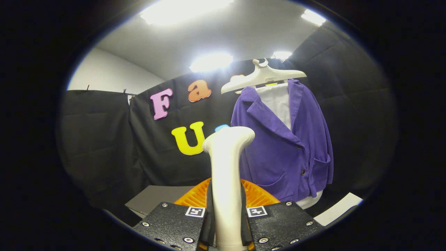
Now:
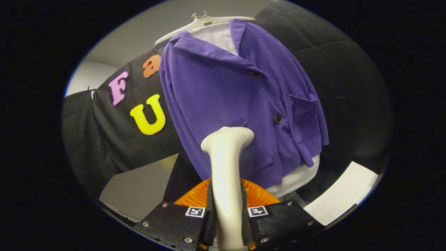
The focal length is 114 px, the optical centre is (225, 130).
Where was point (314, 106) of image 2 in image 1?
[327, 164]
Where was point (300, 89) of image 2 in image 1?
[322, 151]
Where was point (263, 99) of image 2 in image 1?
[299, 162]
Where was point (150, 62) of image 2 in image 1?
[195, 86]
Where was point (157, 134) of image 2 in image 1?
[195, 156]
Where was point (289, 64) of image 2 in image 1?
[320, 134]
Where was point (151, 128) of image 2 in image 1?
[190, 150]
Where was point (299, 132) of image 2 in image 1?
[313, 178]
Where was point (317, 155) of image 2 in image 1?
[321, 190]
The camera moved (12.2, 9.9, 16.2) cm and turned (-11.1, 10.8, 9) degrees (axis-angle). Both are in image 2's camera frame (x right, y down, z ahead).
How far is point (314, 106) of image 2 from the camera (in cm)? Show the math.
Same point in image 1: (327, 164)
Lens distortion: too large to triangulate
Depth by eye ≈ 22.8 cm
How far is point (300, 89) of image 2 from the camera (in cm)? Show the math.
Same point in image 1: (322, 151)
Lens distortion: too large to triangulate
Depth by eye ≈ 23.9 cm
